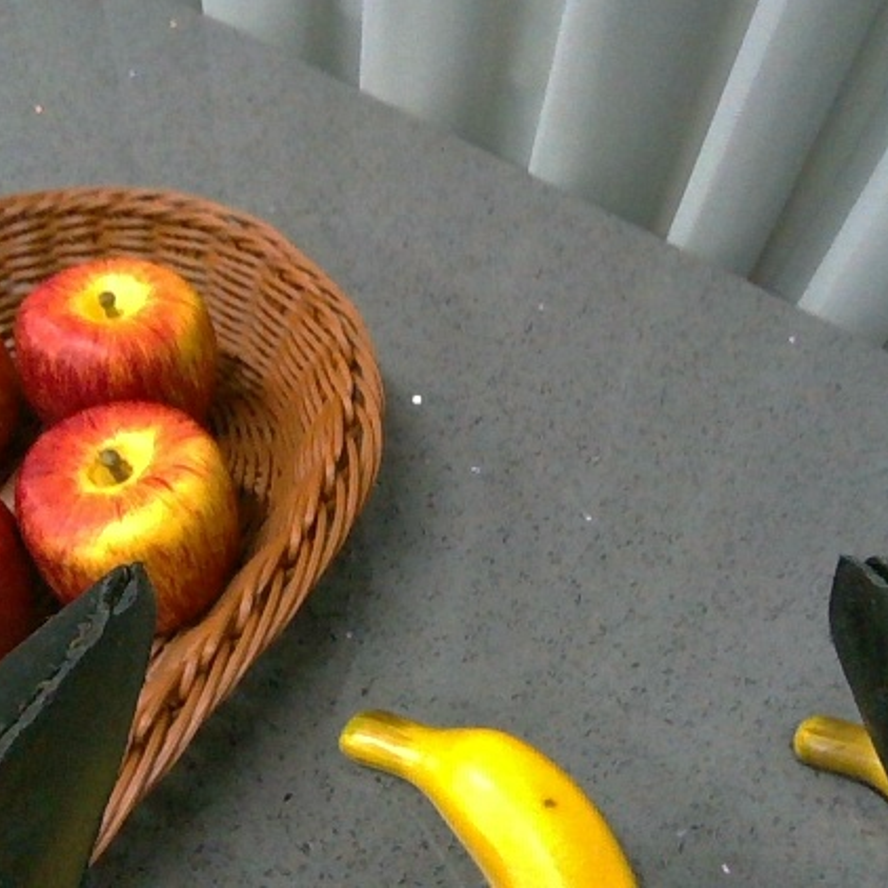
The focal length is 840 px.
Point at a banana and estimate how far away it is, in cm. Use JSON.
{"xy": [520, 815], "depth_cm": 23.7}
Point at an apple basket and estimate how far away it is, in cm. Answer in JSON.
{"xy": [297, 409], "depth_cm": 32.4}
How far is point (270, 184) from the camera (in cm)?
50.1
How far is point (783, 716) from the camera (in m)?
0.298
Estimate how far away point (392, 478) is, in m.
0.359
